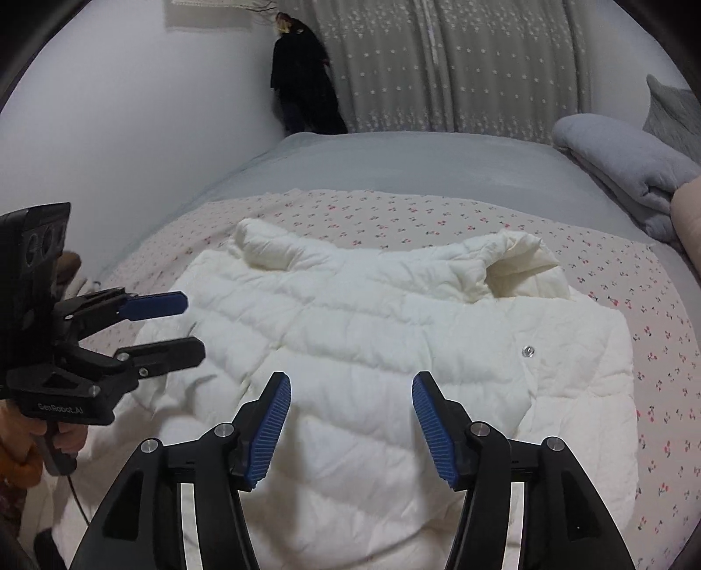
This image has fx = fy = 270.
Prompt: Roughly how far is the dark garment at pixel column 302, row 88 from the metal snap at pixel column 528, row 351 in the actual scene in millimetres? Roughly is fine.
Response: 2260 millimeters

Prompt: Roughly how far is the surface at column 338, row 206 from the white quilted puffer jacket at pixel column 351, row 316 in the actual scene in millimetres? Roughly is fine.
Response: 357 millimeters

Prompt: Roughly how far is the surface at column 409, row 425 from the cherry-print sheet at pixel column 394, row 211 in the actual scene in millimetres? Roughly is fine.
Response: 377 millimeters

